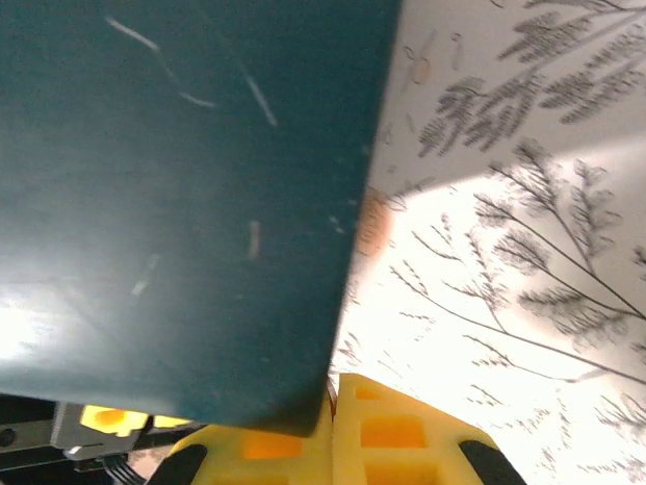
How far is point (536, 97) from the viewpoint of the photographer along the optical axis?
105 mm

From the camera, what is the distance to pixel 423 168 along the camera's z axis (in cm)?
14.5

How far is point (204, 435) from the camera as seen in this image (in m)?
0.07

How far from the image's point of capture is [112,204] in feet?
0.15

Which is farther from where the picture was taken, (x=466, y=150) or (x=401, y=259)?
(x=401, y=259)

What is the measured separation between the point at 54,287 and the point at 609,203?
10.5cm

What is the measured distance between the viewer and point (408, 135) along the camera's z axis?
15.4 centimetres

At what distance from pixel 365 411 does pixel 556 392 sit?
5.7 cm

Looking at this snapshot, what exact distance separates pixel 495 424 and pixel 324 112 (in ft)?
0.36

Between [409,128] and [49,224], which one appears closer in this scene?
[49,224]

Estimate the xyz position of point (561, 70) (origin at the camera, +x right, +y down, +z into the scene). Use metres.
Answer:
(0.059, -0.043, 0.099)

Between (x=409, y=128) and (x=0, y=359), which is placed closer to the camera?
(x=0, y=359)

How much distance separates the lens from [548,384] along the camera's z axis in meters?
0.10

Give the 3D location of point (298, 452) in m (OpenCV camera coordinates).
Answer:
(-0.004, 0.032, 0.062)

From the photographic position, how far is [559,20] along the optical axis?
9.9 cm

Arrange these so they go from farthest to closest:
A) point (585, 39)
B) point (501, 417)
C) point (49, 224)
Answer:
point (501, 417) → point (585, 39) → point (49, 224)

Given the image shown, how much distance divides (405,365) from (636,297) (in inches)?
3.39

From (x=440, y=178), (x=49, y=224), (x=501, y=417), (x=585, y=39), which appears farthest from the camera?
(x=440, y=178)

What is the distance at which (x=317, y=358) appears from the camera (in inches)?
2.01

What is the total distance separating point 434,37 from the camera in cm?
14.1

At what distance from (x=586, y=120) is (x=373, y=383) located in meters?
0.08

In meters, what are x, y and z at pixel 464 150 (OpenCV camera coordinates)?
(0.045, -0.029, 0.128)

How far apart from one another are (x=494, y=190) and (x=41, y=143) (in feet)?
0.36
